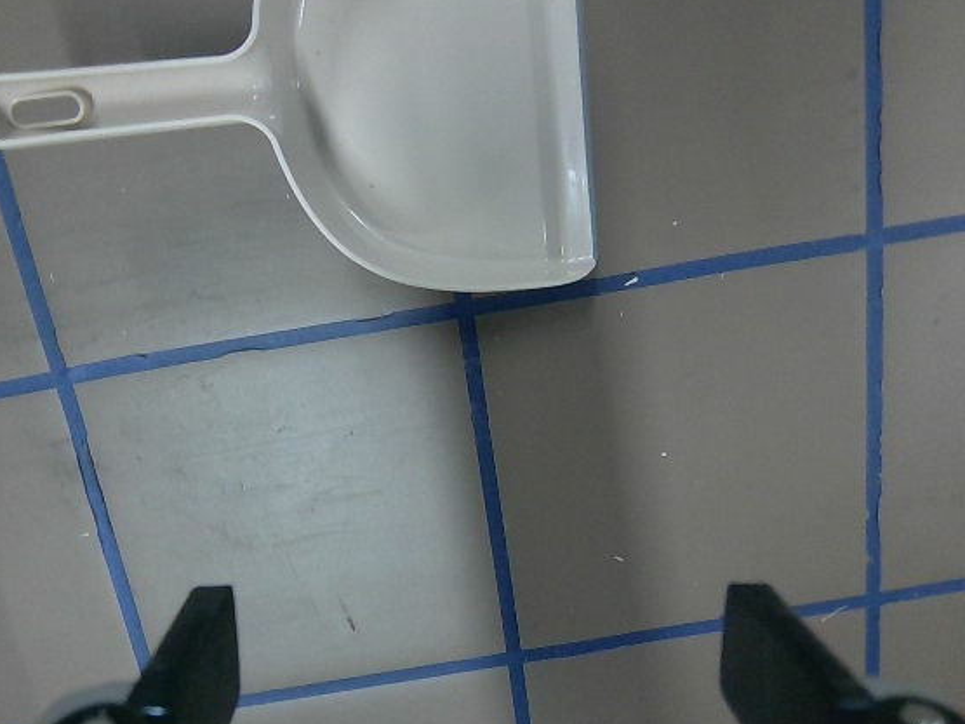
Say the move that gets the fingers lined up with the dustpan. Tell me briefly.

About 23 millimetres left and 135 millimetres up.

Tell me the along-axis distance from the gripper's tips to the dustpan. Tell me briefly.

Looks like 310 millimetres.

